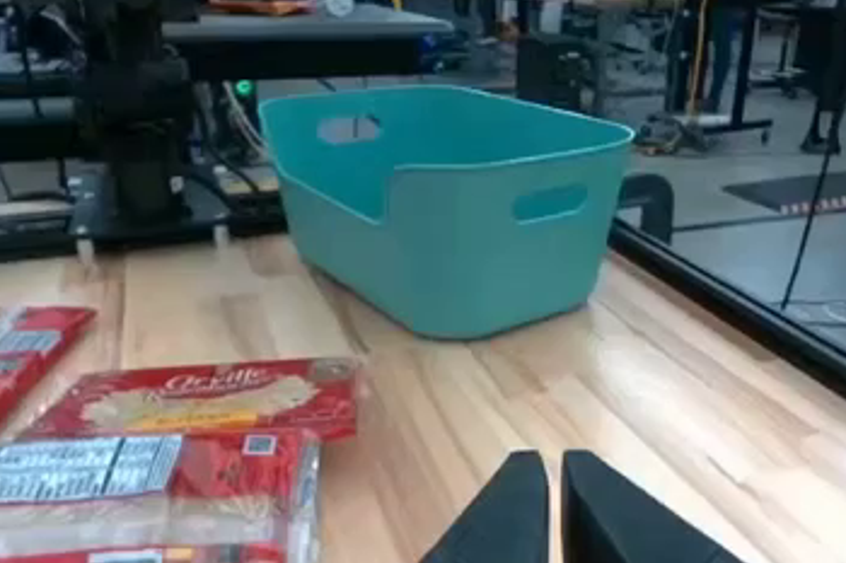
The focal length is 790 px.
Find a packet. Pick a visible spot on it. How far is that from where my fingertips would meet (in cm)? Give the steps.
Where the fingertips would meet: pixel (562, 476), depth ≈ 10.9 cm
Packet: pixel (293, 392), depth ≈ 41.4 cm
Forward = object depth - fingertip depth = 41.4 - 10.9 = 30.5 cm
Right of the fingertips ≈ -11.2 cm
Down from the fingertips ≈ 0.8 cm
Distance = sqrt(forward^2 + right^2 + down^2) = sqrt(30.5^2 + (-11.2)^2 + 0.8^2) = 32.5 cm
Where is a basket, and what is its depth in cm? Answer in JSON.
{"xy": [450, 182], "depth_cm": 44.3}
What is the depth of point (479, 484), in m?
0.38
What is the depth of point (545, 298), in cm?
52.7
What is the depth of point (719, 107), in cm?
449.2
